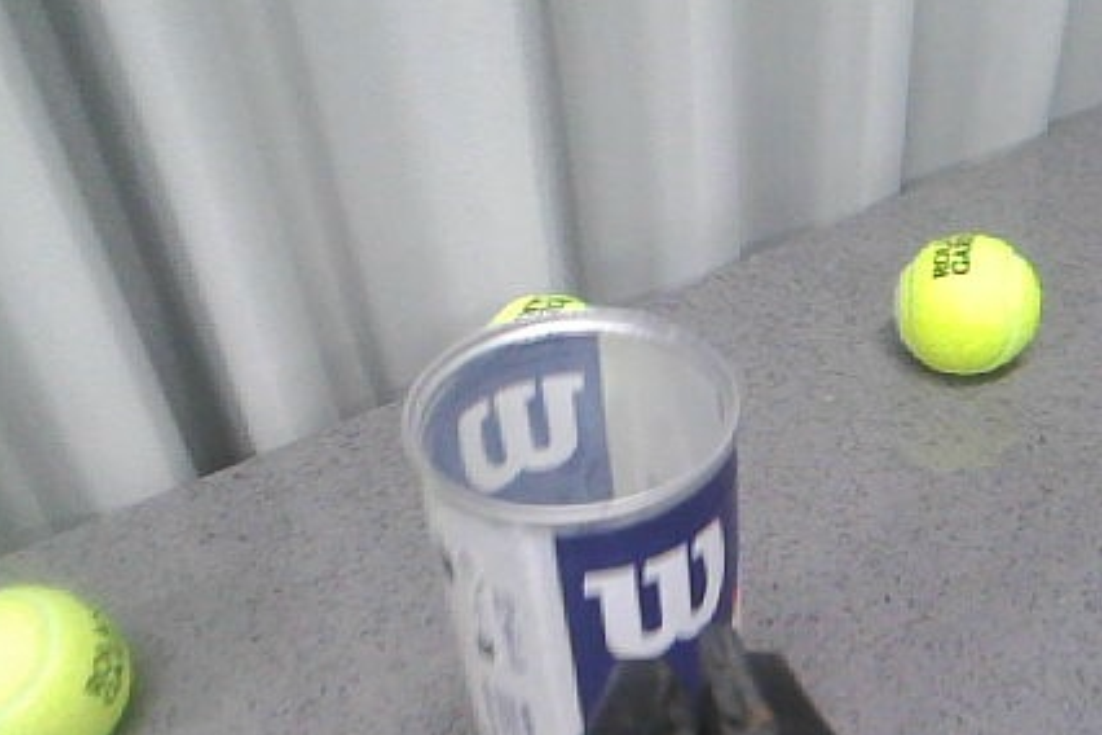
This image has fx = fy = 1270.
<question>width of the Wilson tennis ball at <968, 296>?</question>
<answer>6.6 centimeters</answer>
